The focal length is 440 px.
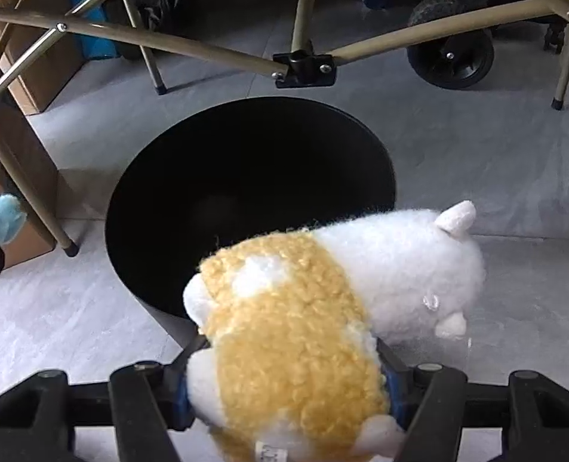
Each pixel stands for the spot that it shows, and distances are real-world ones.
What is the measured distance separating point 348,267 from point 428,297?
3.0cm

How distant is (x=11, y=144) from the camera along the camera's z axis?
624 millimetres

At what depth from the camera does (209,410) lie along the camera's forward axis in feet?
0.324

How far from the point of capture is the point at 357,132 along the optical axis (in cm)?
35.2

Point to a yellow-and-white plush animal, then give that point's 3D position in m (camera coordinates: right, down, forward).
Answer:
[324,318], at (0.011, 0.023, 0.115)

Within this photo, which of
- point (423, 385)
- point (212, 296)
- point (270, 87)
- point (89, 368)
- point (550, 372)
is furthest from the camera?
point (270, 87)

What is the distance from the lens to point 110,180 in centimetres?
77.6

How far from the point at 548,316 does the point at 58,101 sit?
3.762 ft

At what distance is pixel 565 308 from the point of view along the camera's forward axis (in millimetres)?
504

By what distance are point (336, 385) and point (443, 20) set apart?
29.2cm

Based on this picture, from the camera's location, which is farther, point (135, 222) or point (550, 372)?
point (550, 372)

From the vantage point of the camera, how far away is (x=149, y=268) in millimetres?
368

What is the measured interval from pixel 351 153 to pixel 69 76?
0.999 metres

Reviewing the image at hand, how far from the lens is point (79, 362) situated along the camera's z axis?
559 mm

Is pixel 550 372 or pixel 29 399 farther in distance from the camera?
pixel 550 372

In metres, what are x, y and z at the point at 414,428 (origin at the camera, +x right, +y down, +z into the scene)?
(0.022, 0.034, 0.069)

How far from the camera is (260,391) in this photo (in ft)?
0.319

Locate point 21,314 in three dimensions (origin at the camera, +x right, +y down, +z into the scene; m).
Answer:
(-0.428, 0.133, 0.621)
